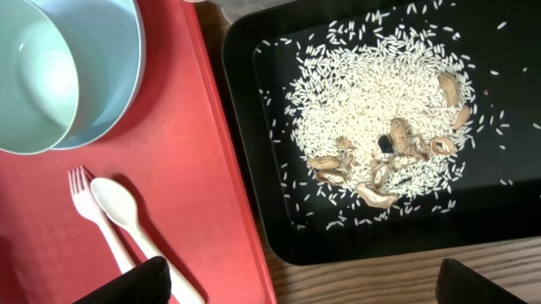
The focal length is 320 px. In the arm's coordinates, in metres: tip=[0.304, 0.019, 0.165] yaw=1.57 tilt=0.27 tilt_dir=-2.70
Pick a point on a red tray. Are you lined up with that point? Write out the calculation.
Red tray: pixel (165, 152)
Going straight down, the gripper lands at: (328, 161)
Error right in the picture ~ -0.146 m
Error up in the picture ~ 0.003 m
Picture right, in the arm's axes = (cos(yaw), sin(yaw)) = (cos(1.57), sin(1.57)) = (0.001, 1.000)
Picture up, in the arm's axes = (-sin(yaw), cos(yaw)) = (-1.000, 0.001)
Move = error right * picture right + error up * picture up = -0.146 * (0.001, 1.000) + 0.003 * (-1.000, 0.001) = (-0.003, -0.146) m
Target = tip + move = (0.304, 0.019) + (-0.003, -0.146) = (0.301, -0.127) m
Distance to move = sqrt((-0.003)**2 + (-0.146)**2) = 0.146 m
Lined up (within 0.02 m)? 0.146 >= 0.02, so no
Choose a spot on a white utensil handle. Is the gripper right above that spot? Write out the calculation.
White utensil handle: pixel (184, 292)
Going straight down, the gripper lands at: (328, 161)
Error right in the picture ~ -0.135 m
Error up in the picture ~ -0.131 m
Picture right, in the arm's axes = (cos(yaw), sin(yaw)) = (cos(1.57), sin(1.57)) = (0.001, 1.000)
Picture up, in the arm's axes = (-sin(yaw), cos(yaw)) = (-1.000, 0.001)
Move = error right * picture right + error up * picture up = -0.135 * (0.001, 1.000) + (-0.131) * (-1.000, 0.001) = (0.131, -0.135) m
Target = tip + move = (0.304, 0.019) + (0.131, -0.135) = (0.435, -0.116) m
Distance to move = sqrt(0.131**2 + (-0.135)**2) = 0.188 m
Lined up (within 0.02 m)? 0.188 >= 0.02, so no
